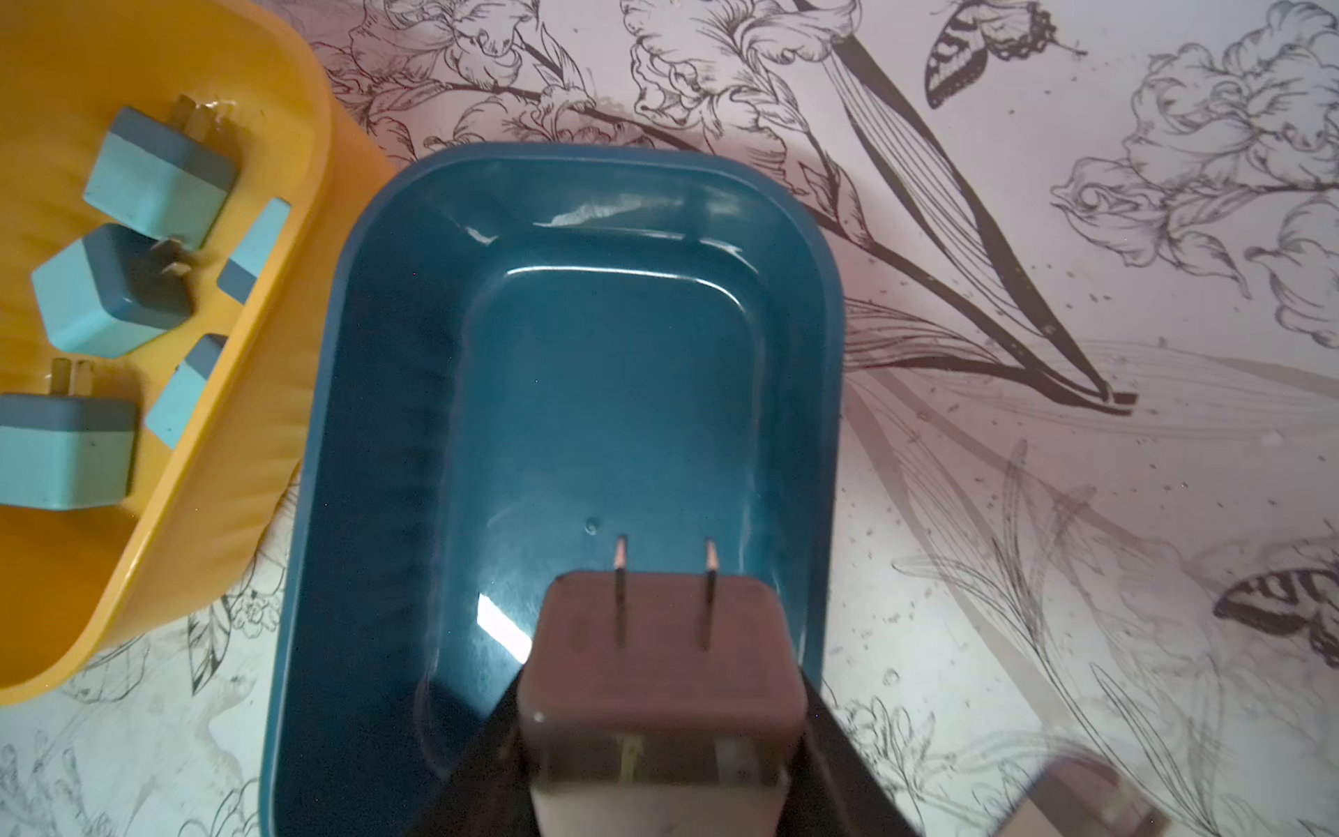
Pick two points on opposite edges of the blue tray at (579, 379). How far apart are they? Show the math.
Actual span ≈ 16.4 cm
Opposite edges: (303, 482), (830, 519)
Span in pixels = sqrt((830 - 303)^2 + (519 - 482)^2) = 528 px
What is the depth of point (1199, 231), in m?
0.194
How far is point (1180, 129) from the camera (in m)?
0.198
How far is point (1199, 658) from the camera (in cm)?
18.4
